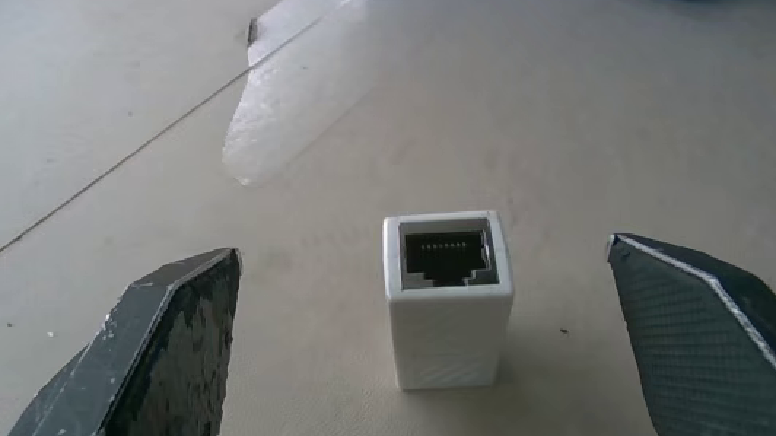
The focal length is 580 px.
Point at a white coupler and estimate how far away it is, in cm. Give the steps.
Pixel: (447, 295)
Edge pixels: (388, 304), (512, 296)
Apparent span = sqrt((512 - 388)^2 + (304 - 296)^2) = 124 px
Physical span ≈ 2.0 cm
Depth = focal length * physical span / apparent span = 580 * 2.0 / 124 = 9.4 cm
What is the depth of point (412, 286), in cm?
9.9
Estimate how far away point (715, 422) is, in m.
0.070
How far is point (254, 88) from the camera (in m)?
0.192
